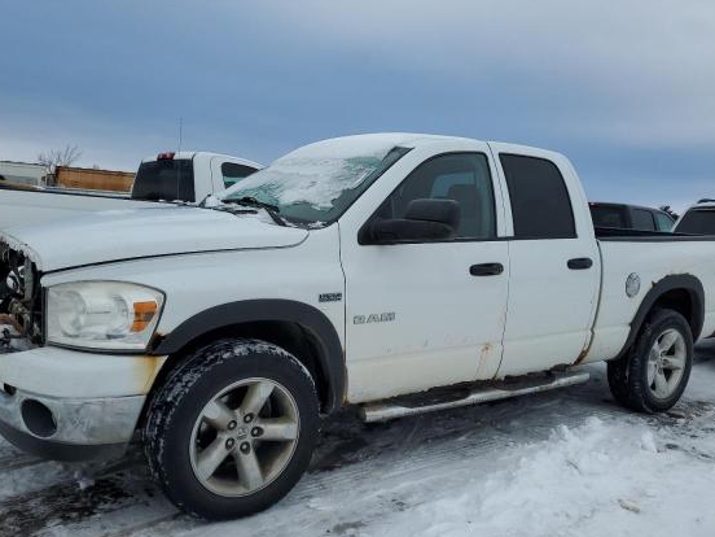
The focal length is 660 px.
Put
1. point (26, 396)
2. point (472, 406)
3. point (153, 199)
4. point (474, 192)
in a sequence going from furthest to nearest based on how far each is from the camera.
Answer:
point (153, 199)
point (472, 406)
point (474, 192)
point (26, 396)

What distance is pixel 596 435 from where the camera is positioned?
4.49 metres

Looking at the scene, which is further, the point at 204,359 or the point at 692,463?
the point at 692,463

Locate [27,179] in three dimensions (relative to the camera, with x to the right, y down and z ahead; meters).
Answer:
(-15.15, -4.08, 29.73)

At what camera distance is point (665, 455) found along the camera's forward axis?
14.0 ft

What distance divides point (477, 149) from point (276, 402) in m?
2.05

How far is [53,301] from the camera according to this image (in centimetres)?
271

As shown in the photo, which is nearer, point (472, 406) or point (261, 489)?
point (261, 489)

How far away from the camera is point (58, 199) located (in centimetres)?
566

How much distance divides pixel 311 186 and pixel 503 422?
224 centimetres

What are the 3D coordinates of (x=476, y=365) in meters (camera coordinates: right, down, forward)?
(0.70, 0.57, 3.93)

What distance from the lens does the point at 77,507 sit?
3109mm

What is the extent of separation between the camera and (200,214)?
346 cm

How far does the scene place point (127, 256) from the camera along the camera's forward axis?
2772 mm

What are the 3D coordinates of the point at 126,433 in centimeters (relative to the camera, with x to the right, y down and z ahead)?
(-98, 70, 275)

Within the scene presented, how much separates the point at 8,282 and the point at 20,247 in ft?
1.88

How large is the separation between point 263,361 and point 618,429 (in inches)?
116

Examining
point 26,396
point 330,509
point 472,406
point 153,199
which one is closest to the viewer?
point 26,396

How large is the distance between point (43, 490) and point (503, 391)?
2.65 meters

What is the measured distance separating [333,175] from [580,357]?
2.23 meters

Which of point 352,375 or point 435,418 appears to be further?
point 435,418

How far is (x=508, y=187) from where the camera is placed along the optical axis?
13.8 feet

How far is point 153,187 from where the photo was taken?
828 centimetres
